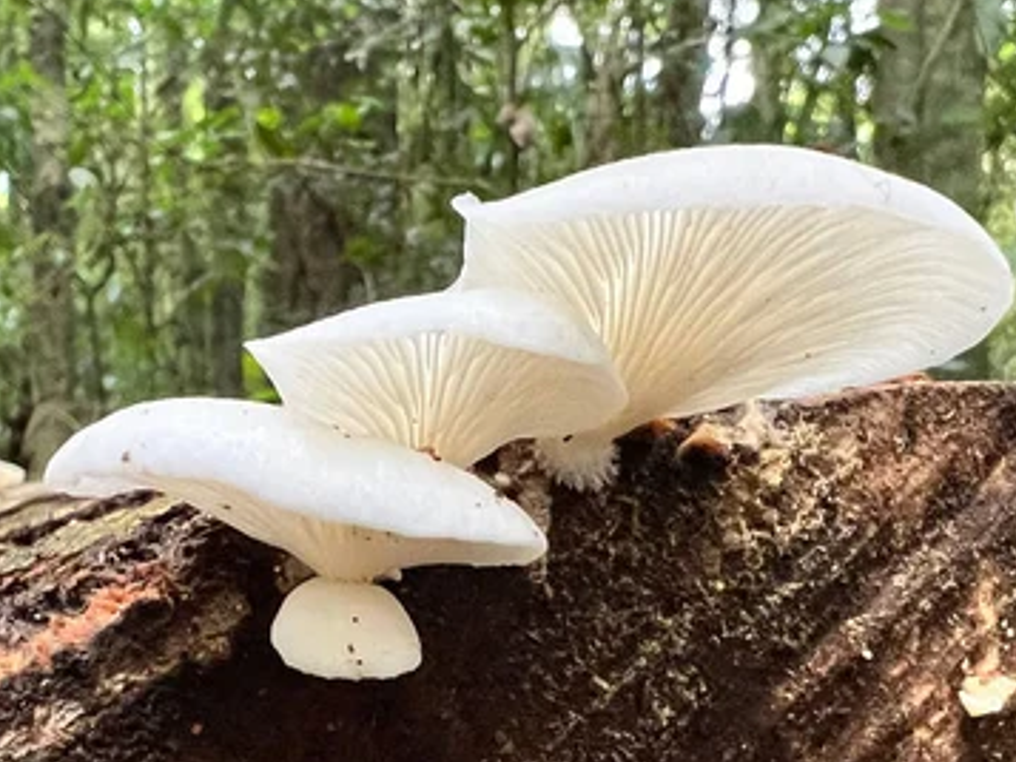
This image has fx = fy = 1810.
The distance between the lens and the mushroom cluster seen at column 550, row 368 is 0.260 m.
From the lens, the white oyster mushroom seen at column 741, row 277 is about 0.273 m away.
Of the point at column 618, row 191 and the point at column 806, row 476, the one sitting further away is the point at column 806, row 476.
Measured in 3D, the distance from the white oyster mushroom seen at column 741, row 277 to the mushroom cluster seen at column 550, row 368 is 0.035 m.
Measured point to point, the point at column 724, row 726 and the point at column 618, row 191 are 0.098 m apart.
